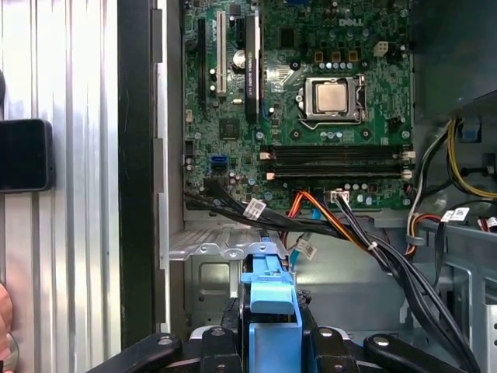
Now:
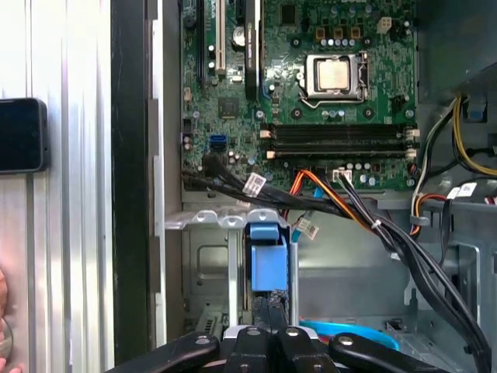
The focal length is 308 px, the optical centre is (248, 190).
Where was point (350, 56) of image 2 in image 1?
[348, 78]
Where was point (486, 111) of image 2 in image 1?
[480, 132]
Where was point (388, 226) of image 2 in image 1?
[384, 247]
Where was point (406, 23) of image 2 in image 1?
[402, 47]
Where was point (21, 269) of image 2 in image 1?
[26, 285]
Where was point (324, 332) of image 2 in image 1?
hidden
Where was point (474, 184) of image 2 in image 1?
[467, 209]
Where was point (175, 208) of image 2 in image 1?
[178, 228]
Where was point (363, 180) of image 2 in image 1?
[360, 200]
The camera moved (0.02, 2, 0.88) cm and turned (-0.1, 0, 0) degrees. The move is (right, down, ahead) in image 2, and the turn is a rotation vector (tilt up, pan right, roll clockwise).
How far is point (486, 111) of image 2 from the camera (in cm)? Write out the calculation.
Match in image 1: (480, 132)
Lens distortion: small
With the camera's turn undone = (480, 132) rotated by (0.1, 0, 0) degrees = (480, 131)
Shift in y = 131 - 111 = 20 px
Pixels from centre = 131 - 190 = -59 px
Depth = (focal length * move down - pixels from centre * move ahead) / shift = (308 * 2 - (-59) * 0.88) / 20 = (616 - (-51.92)) / 20 = 667.92 / 20 = 33.4 cm
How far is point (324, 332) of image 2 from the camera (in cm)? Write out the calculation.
Match in image 1: hidden, so can't triangulate
Depth by eye ≈ 22.1 cm
